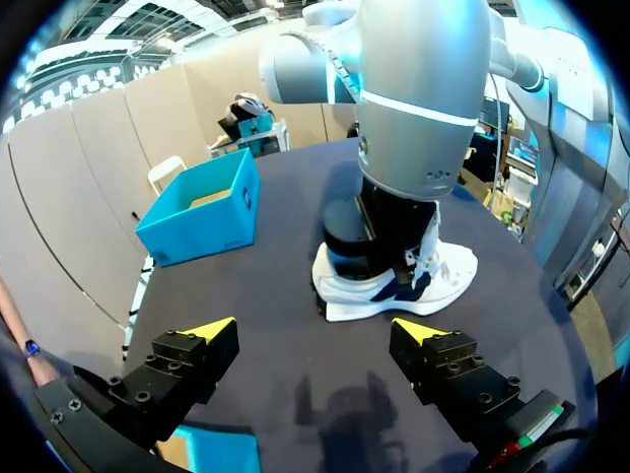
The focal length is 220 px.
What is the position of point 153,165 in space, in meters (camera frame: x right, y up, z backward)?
(-1.855, 0.824, -1.861)

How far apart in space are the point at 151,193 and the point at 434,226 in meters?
2.623

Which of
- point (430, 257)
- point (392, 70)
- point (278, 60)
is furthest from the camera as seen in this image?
point (430, 257)

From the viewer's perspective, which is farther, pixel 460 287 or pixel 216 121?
pixel 216 121

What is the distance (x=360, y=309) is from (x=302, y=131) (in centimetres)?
231.3

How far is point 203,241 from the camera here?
46.8 cm

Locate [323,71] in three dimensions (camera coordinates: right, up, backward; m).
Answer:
(0.008, 0.172, -0.176)

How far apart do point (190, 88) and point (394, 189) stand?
289.4 cm

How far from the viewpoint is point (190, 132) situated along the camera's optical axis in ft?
6.868

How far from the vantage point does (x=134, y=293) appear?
1342 millimetres

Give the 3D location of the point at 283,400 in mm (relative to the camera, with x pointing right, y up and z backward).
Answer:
(-45, -231, -236)

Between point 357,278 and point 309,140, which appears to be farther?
point 309,140

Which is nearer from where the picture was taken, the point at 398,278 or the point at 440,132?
the point at 440,132

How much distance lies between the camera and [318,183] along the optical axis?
681 mm

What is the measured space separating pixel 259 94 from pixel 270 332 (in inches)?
94.39

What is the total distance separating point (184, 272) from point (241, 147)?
1784 mm

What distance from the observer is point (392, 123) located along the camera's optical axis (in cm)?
12.2

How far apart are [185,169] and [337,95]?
8.371ft

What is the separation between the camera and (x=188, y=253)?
482 mm

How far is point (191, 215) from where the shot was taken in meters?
0.416

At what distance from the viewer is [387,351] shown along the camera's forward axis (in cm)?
27.1

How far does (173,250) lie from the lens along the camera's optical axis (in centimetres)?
46.5

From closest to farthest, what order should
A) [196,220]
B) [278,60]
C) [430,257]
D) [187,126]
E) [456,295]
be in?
[278,60] < [430,257] < [456,295] < [196,220] < [187,126]
